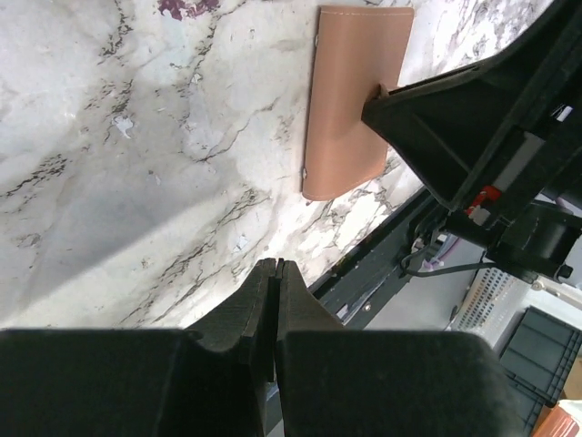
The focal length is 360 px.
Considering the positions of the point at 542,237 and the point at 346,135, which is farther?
the point at 542,237

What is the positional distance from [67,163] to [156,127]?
35mm

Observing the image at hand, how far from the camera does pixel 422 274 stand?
0.45 metres

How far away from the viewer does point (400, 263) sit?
42.8 centimetres

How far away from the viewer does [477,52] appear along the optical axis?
34.4 centimetres

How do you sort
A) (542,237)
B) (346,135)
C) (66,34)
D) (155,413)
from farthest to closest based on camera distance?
(542,237)
(346,135)
(66,34)
(155,413)

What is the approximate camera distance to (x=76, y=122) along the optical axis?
0.394ft

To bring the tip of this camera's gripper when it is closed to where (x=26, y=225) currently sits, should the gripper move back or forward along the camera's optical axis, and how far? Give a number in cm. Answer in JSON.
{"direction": "back", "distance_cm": 2.7}

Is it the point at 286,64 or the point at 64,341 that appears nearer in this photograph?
the point at 64,341

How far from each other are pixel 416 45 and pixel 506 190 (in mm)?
158

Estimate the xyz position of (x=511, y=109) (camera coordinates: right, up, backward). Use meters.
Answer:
(0.085, 0.044, -0.137)

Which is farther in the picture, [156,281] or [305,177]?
[305,177]

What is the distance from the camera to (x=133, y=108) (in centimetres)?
13.2

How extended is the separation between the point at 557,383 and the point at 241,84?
282.9 centimetres

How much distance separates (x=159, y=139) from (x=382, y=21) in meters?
0.13

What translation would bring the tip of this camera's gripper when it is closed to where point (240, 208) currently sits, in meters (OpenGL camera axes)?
(-0.023, 0.027, -0.046)

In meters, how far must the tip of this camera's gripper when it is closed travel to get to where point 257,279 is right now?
0.03

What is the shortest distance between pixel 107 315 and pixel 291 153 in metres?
0.13

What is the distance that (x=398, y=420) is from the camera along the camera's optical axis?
29 mm

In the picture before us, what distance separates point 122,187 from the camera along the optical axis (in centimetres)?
14.1

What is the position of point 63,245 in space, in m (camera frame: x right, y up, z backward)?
(-0.088, -0.008, -0.134)

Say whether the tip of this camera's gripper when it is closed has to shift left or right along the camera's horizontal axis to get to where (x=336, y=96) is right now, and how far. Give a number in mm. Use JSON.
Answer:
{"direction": "right", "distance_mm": 29}

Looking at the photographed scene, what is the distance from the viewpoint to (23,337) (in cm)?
3.4

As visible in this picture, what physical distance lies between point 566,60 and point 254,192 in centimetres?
14.3

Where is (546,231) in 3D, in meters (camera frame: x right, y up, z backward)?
(0.267, -0.009, -0.372)

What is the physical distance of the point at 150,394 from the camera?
31mm

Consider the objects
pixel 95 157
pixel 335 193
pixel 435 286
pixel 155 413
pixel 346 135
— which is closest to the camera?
pixel 155 413
